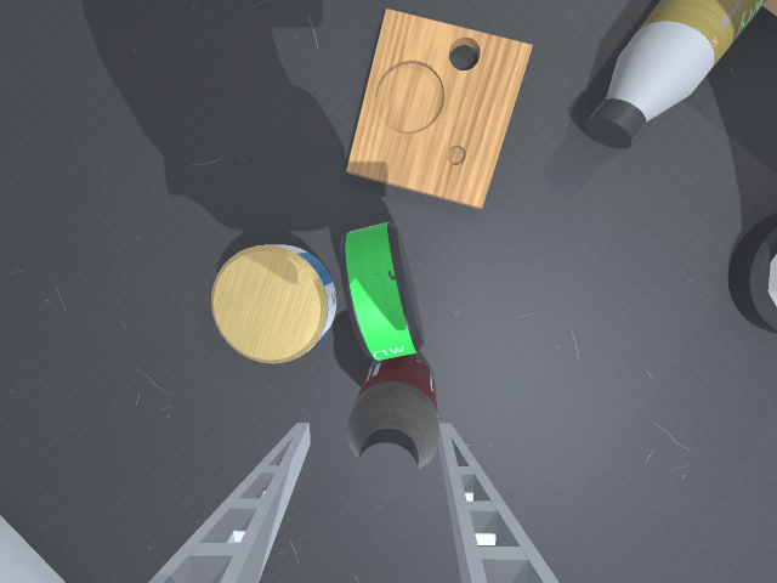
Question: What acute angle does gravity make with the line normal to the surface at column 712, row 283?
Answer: 0 degrees

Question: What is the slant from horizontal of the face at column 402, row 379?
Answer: 90 degrees

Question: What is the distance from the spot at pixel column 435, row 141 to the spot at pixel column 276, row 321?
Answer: 17 cm

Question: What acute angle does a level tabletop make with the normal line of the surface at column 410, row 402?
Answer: 31 degrees

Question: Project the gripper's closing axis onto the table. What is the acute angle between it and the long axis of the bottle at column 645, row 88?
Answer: 54 degrees

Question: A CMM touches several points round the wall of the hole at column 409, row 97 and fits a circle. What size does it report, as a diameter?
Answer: 5 cm

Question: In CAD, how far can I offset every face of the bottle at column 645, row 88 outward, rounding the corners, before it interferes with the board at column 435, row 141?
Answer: 5 cm

